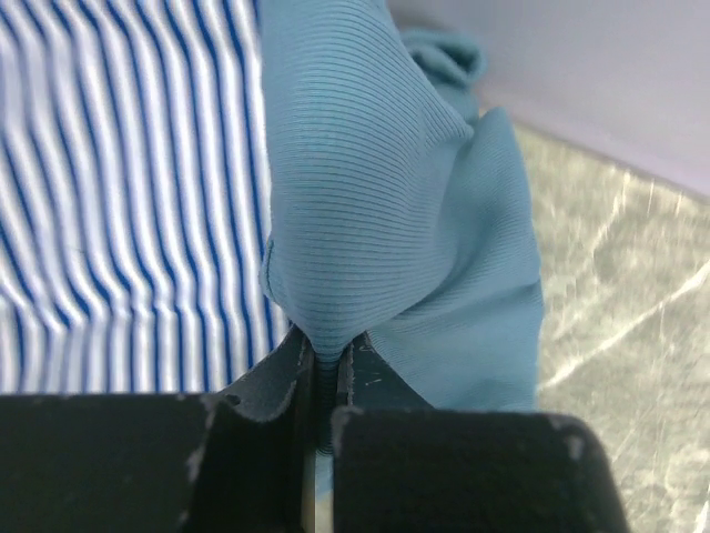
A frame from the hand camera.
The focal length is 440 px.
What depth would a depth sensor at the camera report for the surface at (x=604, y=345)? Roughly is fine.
25 cm

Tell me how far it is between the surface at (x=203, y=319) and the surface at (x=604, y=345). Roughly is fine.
22 cm

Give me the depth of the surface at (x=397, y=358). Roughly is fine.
16 cm

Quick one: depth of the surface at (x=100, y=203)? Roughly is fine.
18 cm

